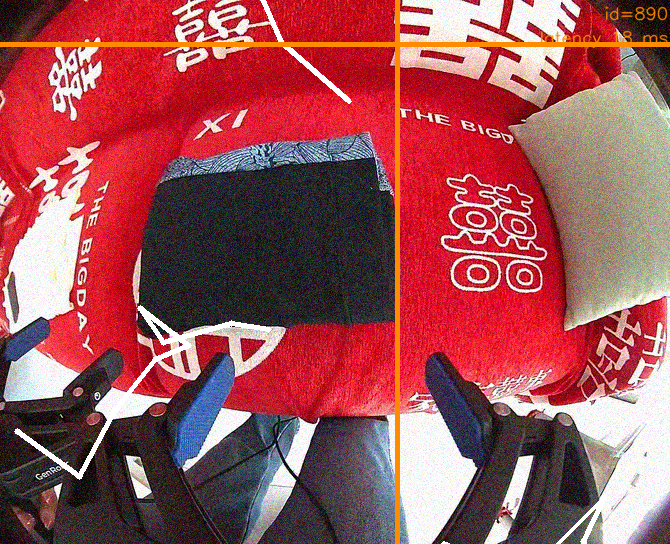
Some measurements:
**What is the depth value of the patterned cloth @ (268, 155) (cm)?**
Looks like 25.4 cm.

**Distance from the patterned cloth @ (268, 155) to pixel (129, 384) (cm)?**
Roughly 43.2 cm.

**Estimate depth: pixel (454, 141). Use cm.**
32.7 cm from the camera.

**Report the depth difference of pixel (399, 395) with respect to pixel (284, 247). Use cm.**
Around 6.2 cm deeper.

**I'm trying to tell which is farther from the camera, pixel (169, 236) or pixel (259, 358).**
I think pixel (259, 358).

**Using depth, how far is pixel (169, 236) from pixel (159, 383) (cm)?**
Roughly 25.8 cm.

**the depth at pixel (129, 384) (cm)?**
The depth is 32.4 cm.

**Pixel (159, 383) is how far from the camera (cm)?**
Roughly 33.2 cm from the viewpoint.

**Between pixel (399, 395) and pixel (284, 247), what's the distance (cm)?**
I'd say 22.8 cm.

